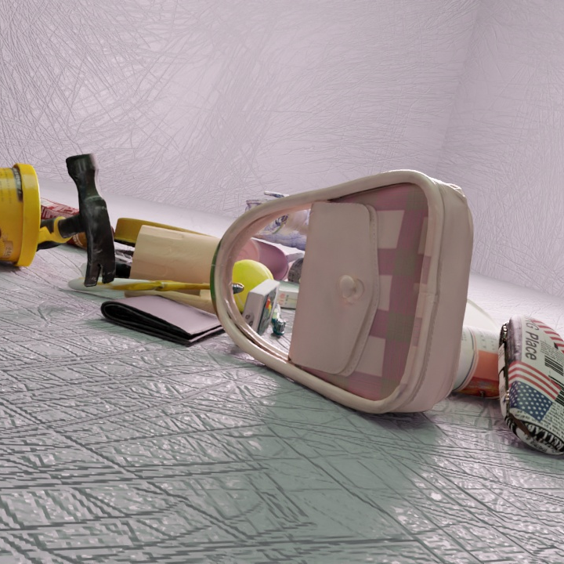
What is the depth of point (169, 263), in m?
0.80
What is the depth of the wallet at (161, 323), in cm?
71.6
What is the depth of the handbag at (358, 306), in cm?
62.4
